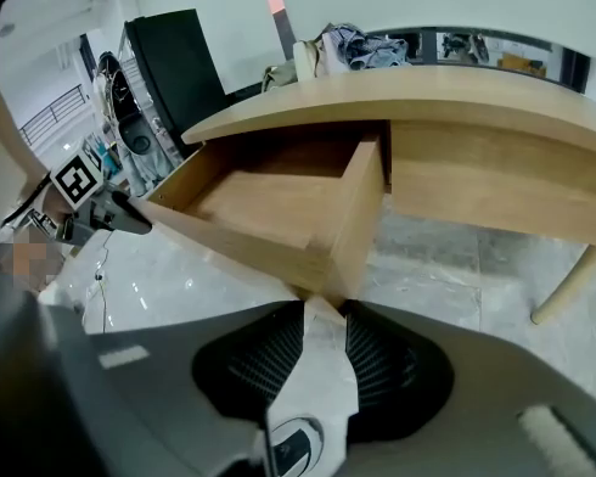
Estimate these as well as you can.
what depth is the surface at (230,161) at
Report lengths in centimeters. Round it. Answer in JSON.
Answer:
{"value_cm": 32}
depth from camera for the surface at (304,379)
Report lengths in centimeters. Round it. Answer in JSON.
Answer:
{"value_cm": 38}
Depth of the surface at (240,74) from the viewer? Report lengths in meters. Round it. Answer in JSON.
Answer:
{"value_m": 1.07}
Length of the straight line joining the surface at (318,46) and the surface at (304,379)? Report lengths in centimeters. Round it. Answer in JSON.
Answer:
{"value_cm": 126}
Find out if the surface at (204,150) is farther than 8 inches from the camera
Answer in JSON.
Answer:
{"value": true}
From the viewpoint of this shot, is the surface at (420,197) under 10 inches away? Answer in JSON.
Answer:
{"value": true}
